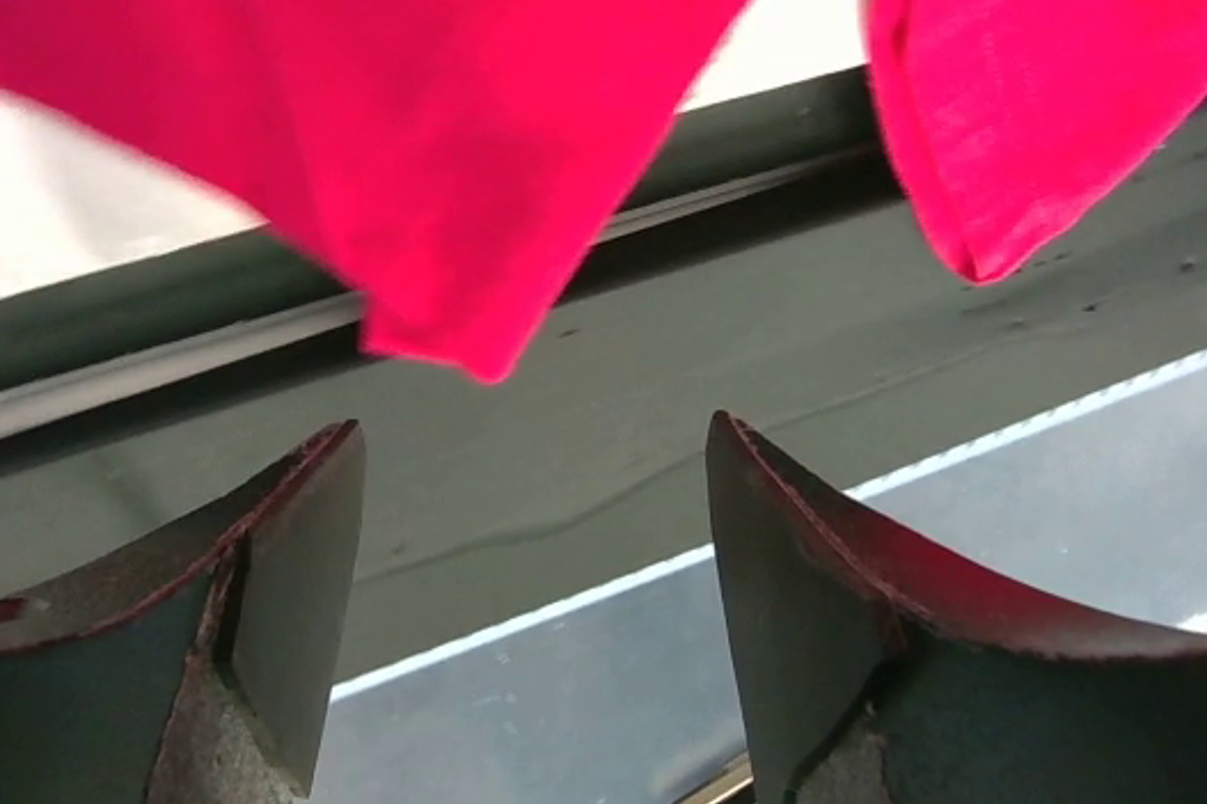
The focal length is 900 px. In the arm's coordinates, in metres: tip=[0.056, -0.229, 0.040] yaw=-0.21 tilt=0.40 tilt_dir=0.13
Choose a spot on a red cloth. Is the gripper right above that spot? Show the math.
Red cloth: pixel (413, 12)
Spot straight below the gripper: (484, 355)
Error right in the image ≈ -0.005 m
Error up in the image ≈ 0.063 m
Image right, in the arm's axes = (cos(yaw), sin(yaw)) = (cos(-0.21), sin(-0.21)) = (0.978, -0.208)
Image up, in the arm's axes = (-sin(yaw), cos(yaw)) = (0.208, 0.978)
Move = error right · image right + error up · image up = -0.005 · (0.978, -0.208) + 0.063 · (0.208, 0.978) = (0.008, 0.063) m
Target = tip + move = (0.056, -0.229) + (0.008, 0.063) = (0.064, -0.166) m
Distance to move = √(0.008² + 0.063²) = 0.064 m
Lined up (within 0.02 m)? 0.064 ≥ 0.02, so no
